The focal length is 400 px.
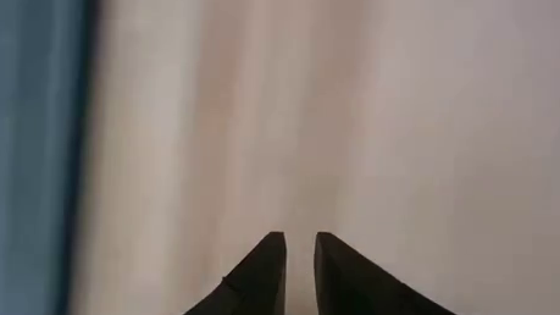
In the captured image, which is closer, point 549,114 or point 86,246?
point 549,114

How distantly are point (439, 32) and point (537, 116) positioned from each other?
0.248 ft

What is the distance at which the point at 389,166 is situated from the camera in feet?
0.87

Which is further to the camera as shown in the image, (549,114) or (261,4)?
(261,4)

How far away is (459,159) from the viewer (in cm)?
24.9

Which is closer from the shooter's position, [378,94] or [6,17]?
[378,94]

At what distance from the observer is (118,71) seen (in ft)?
1.20

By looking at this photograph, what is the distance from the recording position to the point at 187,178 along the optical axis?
0.33 meters

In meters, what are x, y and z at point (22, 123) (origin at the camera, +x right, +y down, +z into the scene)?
(-0.284, -0.037, 0.423)

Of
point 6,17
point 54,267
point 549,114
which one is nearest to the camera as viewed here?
point 549,114

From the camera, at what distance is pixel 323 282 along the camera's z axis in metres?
0.09

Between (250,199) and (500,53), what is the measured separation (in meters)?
0.19

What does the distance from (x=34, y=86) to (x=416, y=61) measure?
0.38 metres

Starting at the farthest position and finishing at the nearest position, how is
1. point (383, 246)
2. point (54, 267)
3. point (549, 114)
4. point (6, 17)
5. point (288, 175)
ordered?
point (6, 17), point (54, 267), point (288, 175), point (383, 246), point (549, 114)

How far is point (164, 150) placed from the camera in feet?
1.12

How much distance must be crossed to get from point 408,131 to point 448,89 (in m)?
0.03

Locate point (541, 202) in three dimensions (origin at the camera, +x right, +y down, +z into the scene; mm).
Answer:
(150, 26, 231)

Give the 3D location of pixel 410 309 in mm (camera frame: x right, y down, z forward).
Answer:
(22, 25, 64)

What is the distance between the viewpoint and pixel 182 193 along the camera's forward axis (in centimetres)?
33.4

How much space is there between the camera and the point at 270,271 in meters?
0.08

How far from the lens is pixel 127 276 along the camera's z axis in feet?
1.17

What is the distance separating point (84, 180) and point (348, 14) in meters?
0.29

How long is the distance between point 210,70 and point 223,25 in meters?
0.04
